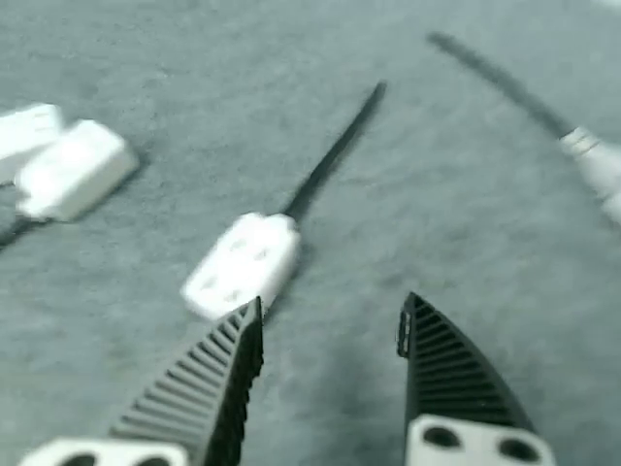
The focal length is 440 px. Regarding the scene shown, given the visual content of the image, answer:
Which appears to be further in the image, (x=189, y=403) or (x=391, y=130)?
(x=391, y=130)

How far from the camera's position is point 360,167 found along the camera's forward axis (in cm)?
21.1

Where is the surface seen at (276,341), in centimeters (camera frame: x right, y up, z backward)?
(-1.0, -4.3, -17.2)

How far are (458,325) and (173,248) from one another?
0.405ft

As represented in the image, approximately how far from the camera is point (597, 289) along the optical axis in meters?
0.191

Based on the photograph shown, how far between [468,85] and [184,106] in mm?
153

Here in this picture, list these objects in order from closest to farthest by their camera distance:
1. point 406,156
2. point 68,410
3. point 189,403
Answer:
point 189,403 < point 68,410 < point 406,156

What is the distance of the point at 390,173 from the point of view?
0.210 meters

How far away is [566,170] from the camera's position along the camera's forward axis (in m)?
0.212

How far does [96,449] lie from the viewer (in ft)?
0.236

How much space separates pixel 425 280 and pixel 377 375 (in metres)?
0.047

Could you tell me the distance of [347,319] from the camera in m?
0.179

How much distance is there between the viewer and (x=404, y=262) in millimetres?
192

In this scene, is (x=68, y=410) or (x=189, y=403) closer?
(x=189, y=403)

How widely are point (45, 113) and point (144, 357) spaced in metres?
0.120

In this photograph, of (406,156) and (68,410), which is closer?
(68,410)

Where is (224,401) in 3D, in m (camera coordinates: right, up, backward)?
(-0.015, -0.034, -0.087)

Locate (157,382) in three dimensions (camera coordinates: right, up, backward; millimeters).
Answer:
(-30, -31, -92)

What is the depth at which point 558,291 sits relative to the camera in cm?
19.0

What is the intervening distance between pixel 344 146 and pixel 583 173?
11.4 cm

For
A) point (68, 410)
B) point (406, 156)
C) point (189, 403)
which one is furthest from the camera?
point (406, 156)

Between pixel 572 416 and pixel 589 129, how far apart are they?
0.143 m

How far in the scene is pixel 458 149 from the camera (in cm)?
21.8
